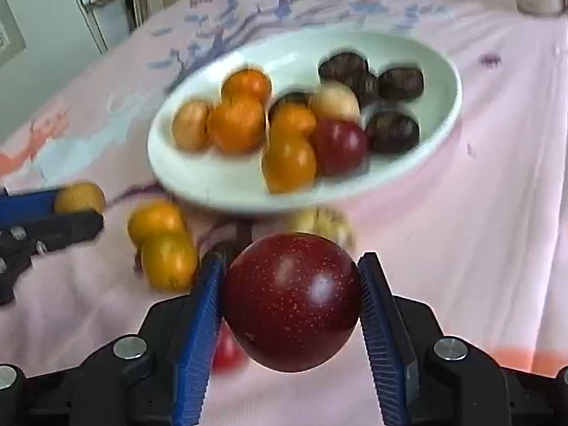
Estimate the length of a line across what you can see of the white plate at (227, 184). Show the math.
Physical size ≈ 24.8 cm
Edge pixels: (148, 151), (460, 84)
Apparent size = √((460 − 148)² + (151 − 84)²) = 319 px
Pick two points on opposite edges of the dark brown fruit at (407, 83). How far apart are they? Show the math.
Physical size ≈ 3.8 cm
Edge pixels: (378, 83), (424, 83)
Apparent size = 424 − 378 = 46 px
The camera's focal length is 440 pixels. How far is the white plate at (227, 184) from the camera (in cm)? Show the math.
Distance = focal length × physical size / apparent size = 440 × 24.8 / 319 = 34.2 cm
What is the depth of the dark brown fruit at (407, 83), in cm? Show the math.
Distance = focal length × physical size / apparent size = 440 × 3.8 / 46 = 36.3 cm
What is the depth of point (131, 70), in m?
0.577
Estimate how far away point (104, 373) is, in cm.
6.7
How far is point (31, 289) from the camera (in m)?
0.286
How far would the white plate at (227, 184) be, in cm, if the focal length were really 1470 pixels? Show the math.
Distance = focal length × physical size / apparent size = 1470 × 24.8 / 319 = 114.3 cm
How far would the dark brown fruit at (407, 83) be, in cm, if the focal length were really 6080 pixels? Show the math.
Distance = focal length × physical size / apparent size = 6080 × 3.8 / 46 = 502.3 cm
